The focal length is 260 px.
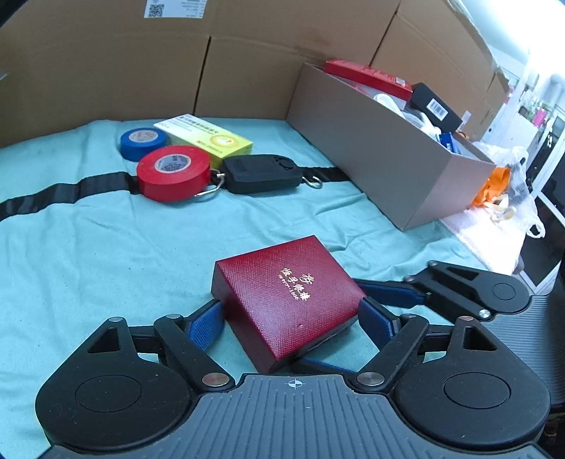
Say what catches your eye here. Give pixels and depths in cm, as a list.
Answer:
- black hanging scale (263,173): 26.4 cm
- open cardboard box (385,155): 30.5 cm
- dark red square gift box (288,298): 13.7 cm
- yellow-green carton (208,139): 28.8 cm

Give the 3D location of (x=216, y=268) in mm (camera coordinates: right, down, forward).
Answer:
(-41, 15, 139)

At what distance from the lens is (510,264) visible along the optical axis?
0.382 meters

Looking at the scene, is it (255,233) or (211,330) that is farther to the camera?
(255,233)

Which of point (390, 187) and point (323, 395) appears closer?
point (323, 395)

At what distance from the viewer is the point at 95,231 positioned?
16.5 cm

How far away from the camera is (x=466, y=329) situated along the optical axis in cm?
8.0

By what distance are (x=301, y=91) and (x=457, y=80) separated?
0.589 metres

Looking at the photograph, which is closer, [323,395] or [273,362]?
[323,395]

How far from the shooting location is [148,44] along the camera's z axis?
0.233 meters

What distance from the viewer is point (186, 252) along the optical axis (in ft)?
0.616

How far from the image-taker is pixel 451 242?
1.113 feet

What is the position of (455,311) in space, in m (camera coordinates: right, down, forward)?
(0.102, 0.045, 0.140)

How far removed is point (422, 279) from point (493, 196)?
67.4 cm

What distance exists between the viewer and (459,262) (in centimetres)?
30.6

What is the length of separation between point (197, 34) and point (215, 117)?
0.147m

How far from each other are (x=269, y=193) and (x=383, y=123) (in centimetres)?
16.7

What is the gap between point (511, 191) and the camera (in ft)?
1.916
